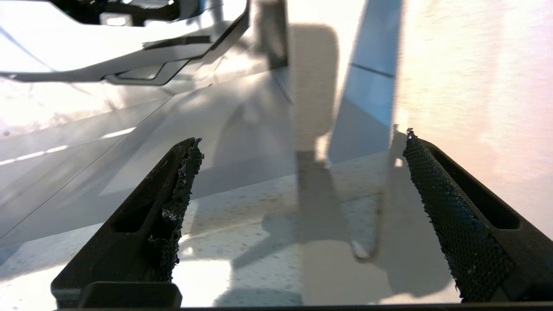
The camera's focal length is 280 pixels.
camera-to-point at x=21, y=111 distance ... 784 millimetres
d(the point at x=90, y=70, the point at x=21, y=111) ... 317 millimetres
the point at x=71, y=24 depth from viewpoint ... 585 millimetres
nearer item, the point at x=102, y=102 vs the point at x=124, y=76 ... the point at x=124, y=76
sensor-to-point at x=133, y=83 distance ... 725 millimetres
